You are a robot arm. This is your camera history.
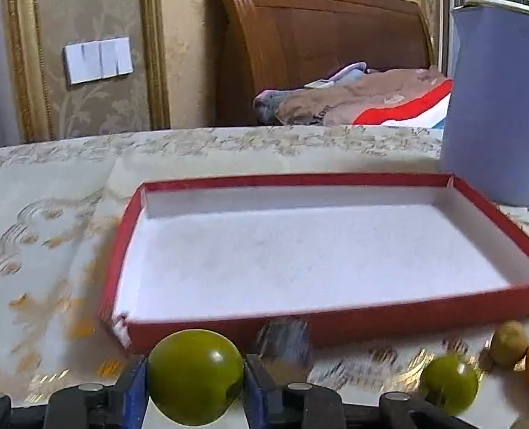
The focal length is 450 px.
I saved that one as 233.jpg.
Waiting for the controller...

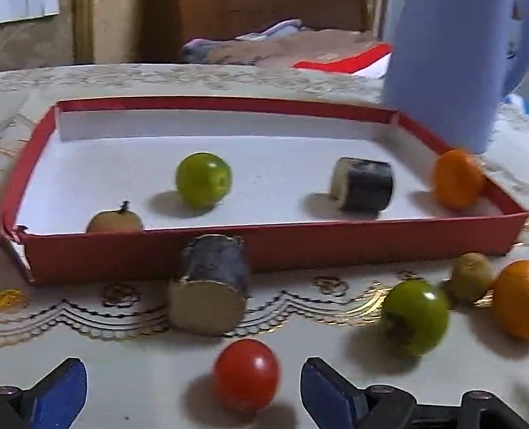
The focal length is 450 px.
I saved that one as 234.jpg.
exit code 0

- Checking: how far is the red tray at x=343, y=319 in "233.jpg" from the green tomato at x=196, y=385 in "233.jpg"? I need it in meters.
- 0.137 m
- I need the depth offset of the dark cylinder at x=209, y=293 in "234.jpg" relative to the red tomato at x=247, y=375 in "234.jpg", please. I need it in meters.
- 0.026 m
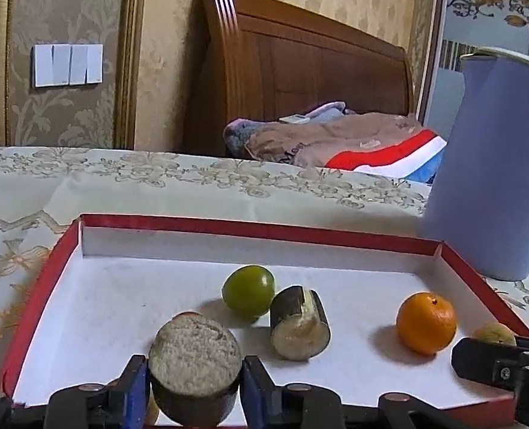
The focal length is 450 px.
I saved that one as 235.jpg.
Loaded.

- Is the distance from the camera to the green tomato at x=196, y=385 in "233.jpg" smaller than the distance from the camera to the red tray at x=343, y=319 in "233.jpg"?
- yep
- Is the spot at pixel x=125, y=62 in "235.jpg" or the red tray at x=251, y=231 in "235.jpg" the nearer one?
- the red tray at x=251, y=231 in "235.jpg"
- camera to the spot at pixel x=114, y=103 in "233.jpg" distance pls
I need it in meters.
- 1.020 m
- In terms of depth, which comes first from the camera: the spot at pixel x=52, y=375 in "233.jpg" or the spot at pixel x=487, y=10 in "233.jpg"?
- the spot at pixel x=52, y=375 in "233.jpg"
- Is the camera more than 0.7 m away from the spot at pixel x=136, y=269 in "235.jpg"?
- nope
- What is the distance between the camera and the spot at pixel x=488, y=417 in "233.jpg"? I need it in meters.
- 0.213 m
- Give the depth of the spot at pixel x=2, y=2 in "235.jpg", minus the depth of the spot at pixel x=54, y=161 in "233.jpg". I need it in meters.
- 0.113 m
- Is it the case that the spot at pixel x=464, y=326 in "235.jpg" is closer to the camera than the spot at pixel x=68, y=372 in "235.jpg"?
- nope
